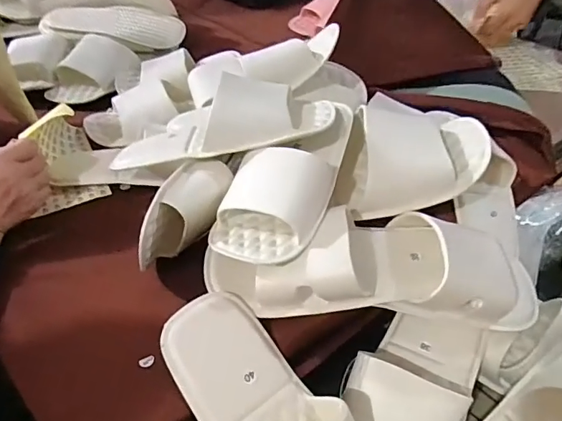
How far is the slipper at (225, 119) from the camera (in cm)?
47.2
